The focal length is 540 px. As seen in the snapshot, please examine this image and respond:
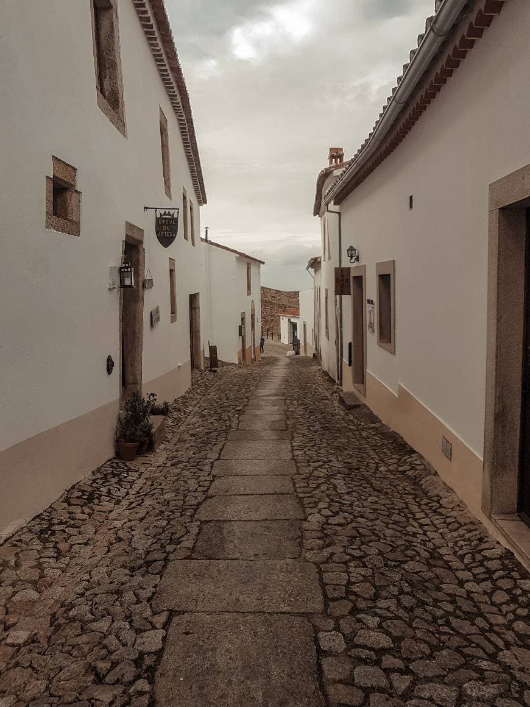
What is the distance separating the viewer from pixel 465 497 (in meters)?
4.52

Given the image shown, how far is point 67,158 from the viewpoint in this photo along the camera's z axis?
494 centimetres

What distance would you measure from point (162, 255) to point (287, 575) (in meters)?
6.87

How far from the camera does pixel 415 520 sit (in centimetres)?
450

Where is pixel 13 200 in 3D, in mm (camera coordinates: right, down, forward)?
(-1843, -1117, 3936)

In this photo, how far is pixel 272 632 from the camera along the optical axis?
2.88m

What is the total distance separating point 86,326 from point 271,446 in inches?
108

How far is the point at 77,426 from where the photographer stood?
5176mm

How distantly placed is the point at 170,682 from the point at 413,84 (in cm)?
529

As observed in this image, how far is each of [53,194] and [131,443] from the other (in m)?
2.84

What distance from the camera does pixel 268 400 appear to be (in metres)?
10.2

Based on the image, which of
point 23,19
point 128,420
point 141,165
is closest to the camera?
point 23,19

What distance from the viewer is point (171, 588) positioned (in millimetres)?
3398

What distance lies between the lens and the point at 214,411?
30.2ft

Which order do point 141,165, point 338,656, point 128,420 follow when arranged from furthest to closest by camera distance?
1. point 141,165
2. point 128,420
3. point 338,656

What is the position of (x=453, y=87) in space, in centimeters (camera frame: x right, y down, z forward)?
(164, -232, 468)

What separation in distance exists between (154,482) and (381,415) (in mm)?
4011

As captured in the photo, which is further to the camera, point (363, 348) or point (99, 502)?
point (363, 348)

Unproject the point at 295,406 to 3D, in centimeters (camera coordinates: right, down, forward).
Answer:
(54, 94, 960)

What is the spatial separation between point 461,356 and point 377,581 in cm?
212

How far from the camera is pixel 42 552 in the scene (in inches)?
152

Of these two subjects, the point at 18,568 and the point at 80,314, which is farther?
the point at 80,314

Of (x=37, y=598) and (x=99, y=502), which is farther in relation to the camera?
(x=99, y=502)
